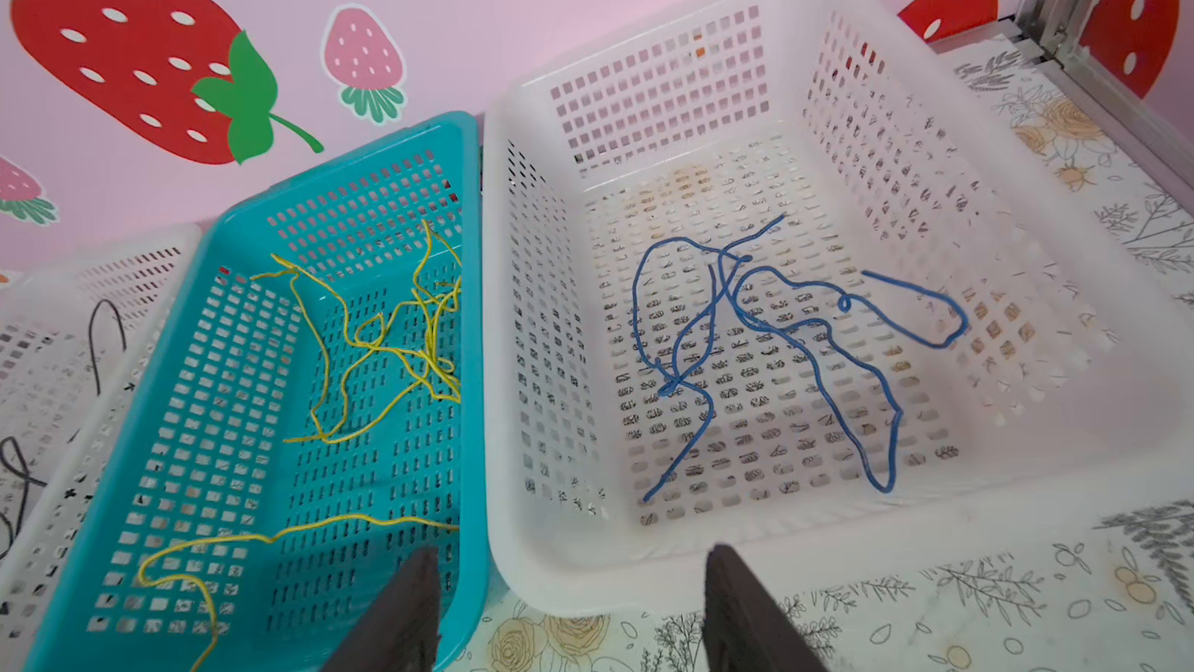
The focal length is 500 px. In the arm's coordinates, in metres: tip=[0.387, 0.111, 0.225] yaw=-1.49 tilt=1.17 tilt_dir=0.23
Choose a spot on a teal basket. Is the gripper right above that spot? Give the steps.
Teal basket: at (202, 475)
Going straight down, the gripper lands at: (707, 664)
Gap right in the picture ≈ -0.327 m
Gap up in the picture ≈ 0.110 m
Picture right, in the arm's axes = (cos(yaw), sin(yaw)) = (cos(-1.49), sin(-1.49)) = (0.081, -0.997)
Picture up, in the arm's axes = (-sin(yaw), cos(yaw)) = (0.997, 0.081)
Move = gap right * picture right + gap up * picture up = -0.327 * (0.081, -0.997) + 0.110 * (0.997, 0.081) = (0.083, 0.335) m
Goal = tip + move = (0.387, 0.111) + (0.083, 0.335) = (0.470, 0.446) m
Length of the move = sqrt(0.083^2 + 0.335^2) = 0.345 m
Lined up (within 0.02 m)? 0.345 >= 0.02, so no
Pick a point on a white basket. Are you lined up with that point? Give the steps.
White basket: at (772, 103)
Going straight down, the gripper lands at: (707, 664)
Gap right in the picture ≈ 0.116 m
Gap up in the picture ≈ 0.336 m
Picture right, in the arm's axes = (cos(yaw), sin(yaw)) = (cos(-1.49), sin(-1.49)) = (0.081, -0.997)
Picture up, in the arm's axes = (-sin(yaw), cos(yaw)) = (0.997, 0.081)
Move = gap right * picture right + gap up * picture up = 0.116 * (0.081, -0.997) + 0.336 * (0.997, 0.081) = (0.344, -0.088) m
Goal = tip + move = (0.387, 0.111) + (0.344, -0.088) = (0.731, 0.023) m
Length of the move = sqrt(0.344^2 + (-0.088)^2) = 0.355 m
Lined up (within 0.02 m)? 0.355 >= 0.02, so no
